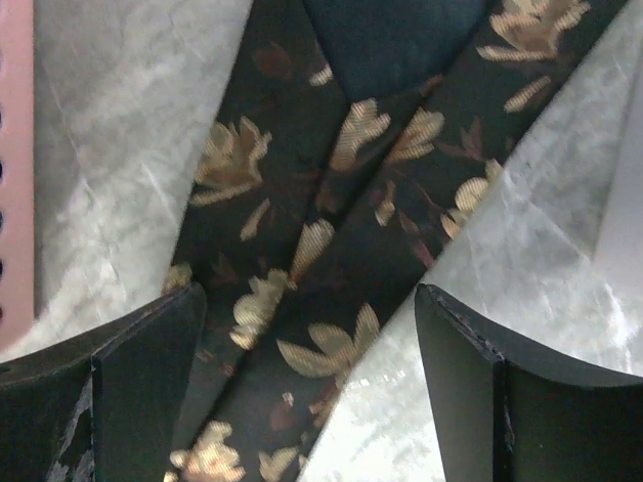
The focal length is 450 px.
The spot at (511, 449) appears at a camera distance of 2.9in.
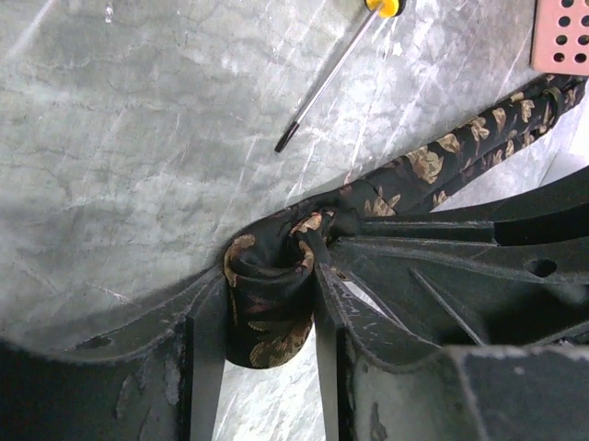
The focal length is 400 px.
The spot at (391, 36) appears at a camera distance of 7.5in.
